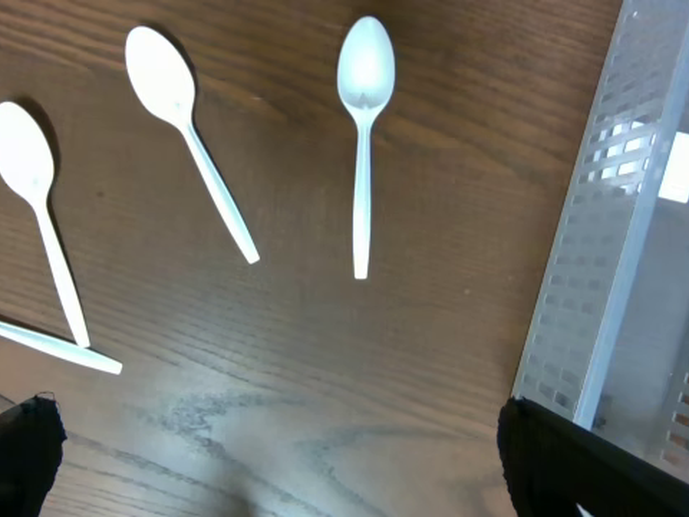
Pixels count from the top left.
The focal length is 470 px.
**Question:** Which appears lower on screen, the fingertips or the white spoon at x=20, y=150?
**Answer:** In the photo, the fingertips appear lower than the white spoon at x=20, y=150.

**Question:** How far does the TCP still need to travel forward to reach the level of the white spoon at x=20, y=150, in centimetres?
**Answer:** Roughly 23.5 centimetres.

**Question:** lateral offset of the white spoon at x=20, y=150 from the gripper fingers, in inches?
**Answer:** Best guess: 6.6 inches to the left.

